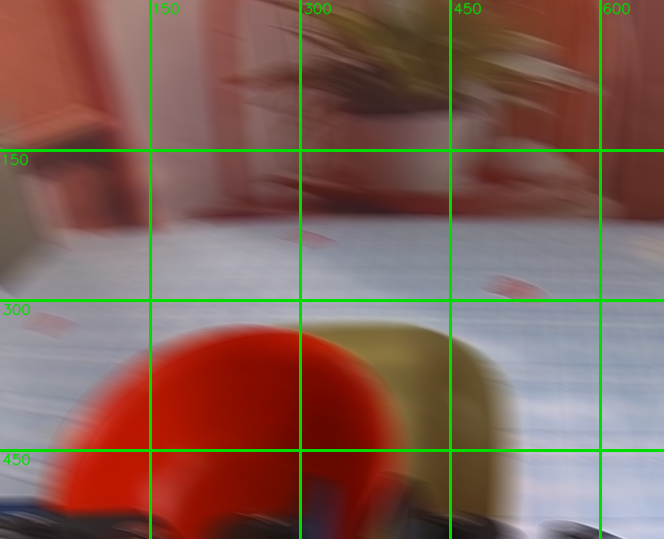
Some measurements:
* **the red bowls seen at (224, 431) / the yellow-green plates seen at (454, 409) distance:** 10.0 centimeters.
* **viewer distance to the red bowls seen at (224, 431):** 19.8 centimeters.
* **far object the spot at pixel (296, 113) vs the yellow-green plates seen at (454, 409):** The spot at pixel (296, 113).
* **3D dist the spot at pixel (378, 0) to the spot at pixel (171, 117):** 26.7 centimeters.
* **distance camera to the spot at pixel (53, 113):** 62.9 centimeters.
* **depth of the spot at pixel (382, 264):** 41.7 centimeters.
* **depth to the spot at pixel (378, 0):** 49.9 centimeters.
